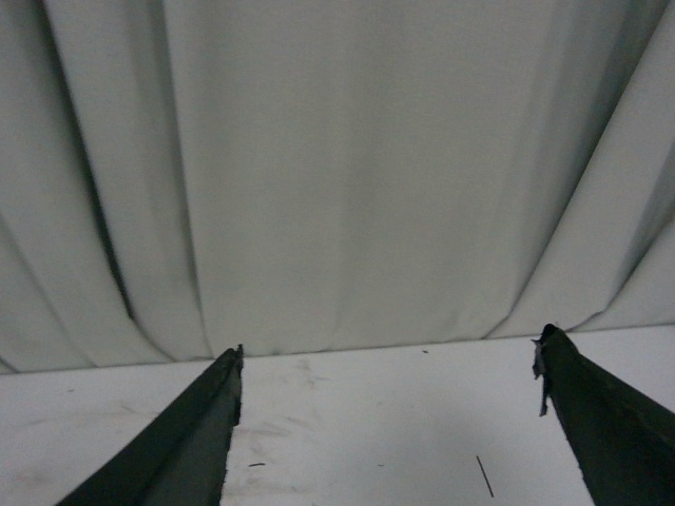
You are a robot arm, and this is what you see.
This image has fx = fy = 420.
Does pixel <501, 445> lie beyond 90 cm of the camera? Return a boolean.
false
